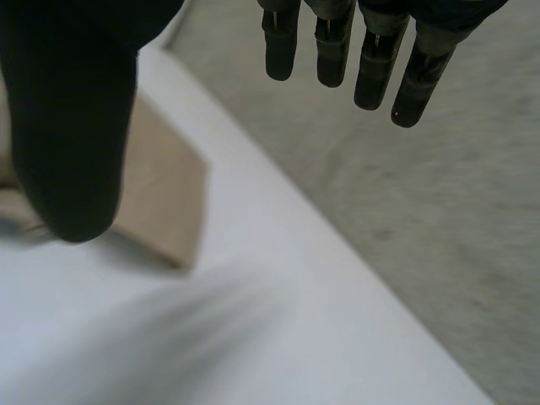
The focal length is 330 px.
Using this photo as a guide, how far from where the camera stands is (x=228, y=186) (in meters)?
0.616

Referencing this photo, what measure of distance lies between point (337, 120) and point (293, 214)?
224 mm

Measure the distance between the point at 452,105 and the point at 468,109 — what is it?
2.6 centimetres

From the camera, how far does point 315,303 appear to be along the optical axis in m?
0.512

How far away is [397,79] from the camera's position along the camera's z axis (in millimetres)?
635

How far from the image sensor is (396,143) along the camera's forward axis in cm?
64.7

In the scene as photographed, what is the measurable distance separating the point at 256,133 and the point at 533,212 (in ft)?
1.863

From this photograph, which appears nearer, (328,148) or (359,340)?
(359,340)

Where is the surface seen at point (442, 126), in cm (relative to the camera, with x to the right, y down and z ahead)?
(32.0, -13.3, 60.2)

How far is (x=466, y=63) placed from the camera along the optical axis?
1.882 feet

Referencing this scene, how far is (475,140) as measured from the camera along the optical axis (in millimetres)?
577

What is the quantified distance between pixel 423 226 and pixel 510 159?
0.181 meters

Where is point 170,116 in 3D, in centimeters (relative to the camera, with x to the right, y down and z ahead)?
(-19.8, -17.2, 68.3)

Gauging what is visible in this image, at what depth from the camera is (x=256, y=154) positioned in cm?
76.8

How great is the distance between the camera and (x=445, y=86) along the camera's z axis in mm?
594

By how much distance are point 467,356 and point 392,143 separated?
42.4 cm

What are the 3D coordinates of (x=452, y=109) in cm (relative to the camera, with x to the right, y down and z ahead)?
(33.2, -16.2, 59.1)

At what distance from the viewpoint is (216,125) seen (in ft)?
2.513

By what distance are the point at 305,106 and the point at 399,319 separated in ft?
1.564
